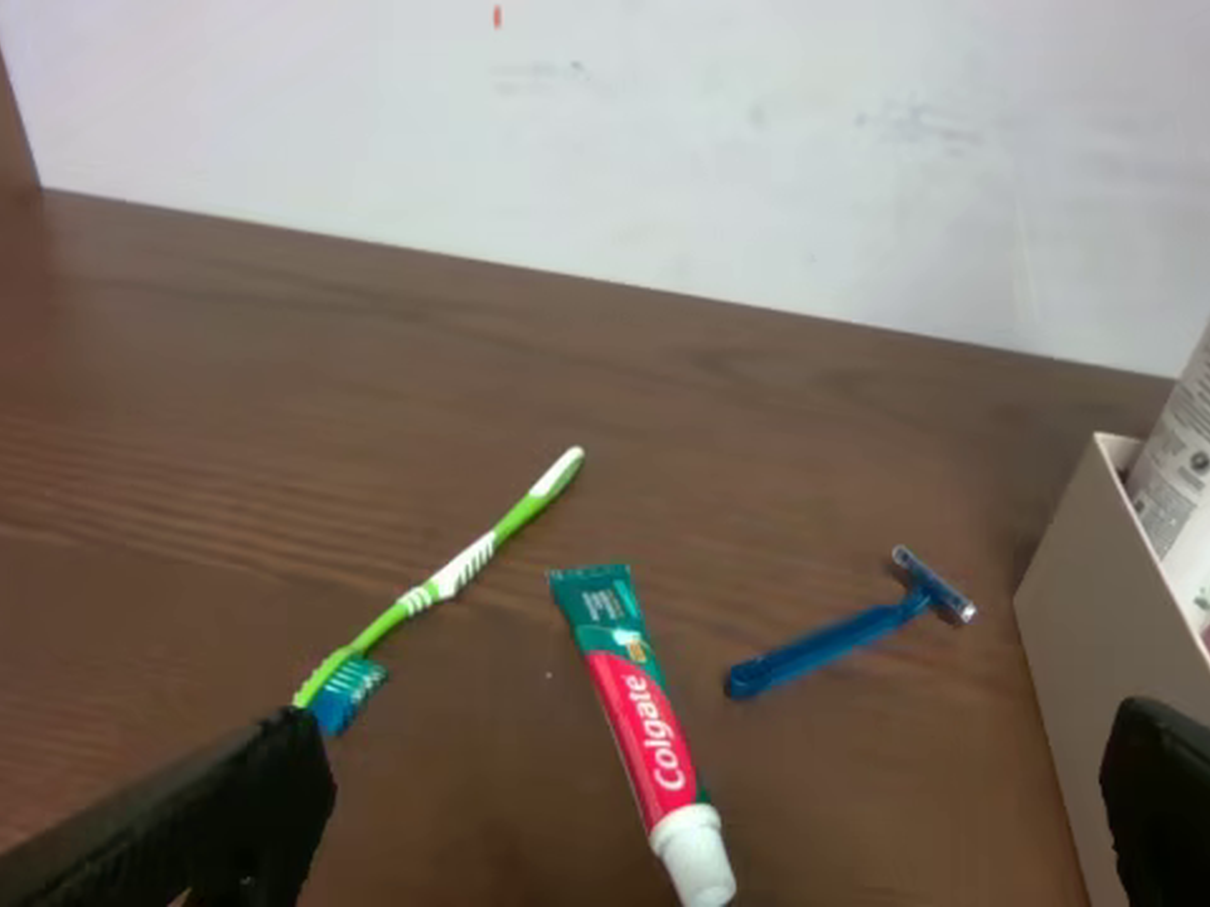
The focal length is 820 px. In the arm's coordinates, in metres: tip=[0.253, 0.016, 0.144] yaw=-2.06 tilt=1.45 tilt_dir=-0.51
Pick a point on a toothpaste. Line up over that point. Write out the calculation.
Toothpaste: at (636, 731)
Where the gripper would land: below the image
Error right in the image ≈ 0.003 m
Error up in the image ≈ 0.111 m
Image right, in the arm's axes = (cos(yaw), sin(yaw)) = (cos(-2.06), sin(-2.06)) = (-0.470, -0.883)
Image up, in the arm's axes = (-sin(yaw), cos(yaw)) = (0.883, -0.470)
Move = error right × image right + error up × image up = 0.003 × (-0.470, -0.883) + 0.111 × (0.883, -0.470) = (0.097, -0.055) m
Goal = tip + move = (0.253, 0.016) + (0.097, -0.055) = (0.350, -0.039) m
Length of the move = √(0.097² + (-0.055)²) = 0.112 m
Lined up to begin with (within 0.02 m)? 0.112 ≥ 0.02, so no
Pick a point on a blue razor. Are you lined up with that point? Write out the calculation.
Blue razor: at (843, 641)
Where the gripper would land: below the image
Error right in the image ≈ 0.084 m
Error up in the image ≈ 0.173 m
Image right, in the arm's axes = (cos(yaw), sin(yaw)) = (cos(-2.06), sin(-2.06)) = (-0.470, -0.883)
Image up, in the arm's axes = (-sin(yaw), cos(yaw)) = (0.883, -0.470)
Move = error right × image right + error up × image up = 0.084 × (-0.470, -0.883) + 0.173 × (0.883, -0.470) = (0.113, -0.155) m
Goal = tip + move = (0.253, 0.016) + (0.113, -0.155) = (0.366, -0.139) m
Length of the move = √(0.113² + (-0.155)²) = 0.192 m
Lined up (within 0.02 m)? 0.192 ≥ 0.02, so no
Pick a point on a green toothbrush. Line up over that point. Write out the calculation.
Green toothbrush: at (452, 585)
Where the gripper would land: below the image
Error right in the image ≈ -0.073 m
Error up in the image ≈ 0.180 m
Image right, in the arm's axes = (cos(yaw), sin(yaw)) = (cos(-2.06), sin(-2.06)) = (-0.470, -0.883)
Image up, in the arm's axes = (-sin(yaw), cos(yaw)) = (0.883, -0.470)
Move = error right × image right + error up × image up = -0.073 × (-0.470, -0.883) + 0.180 × (0.883, -0.470) = (0.193, -0.020) m
Goal = tip + move = (0.253, 0.016) + (0.193, -0.020) = (0.446, -0.004) m
Length of the move = √(0.193² + (-0.020)²) = 0.194 m
Lined up to begin with (within 0.02 m)? 0.194 ≥ 0.02, so no
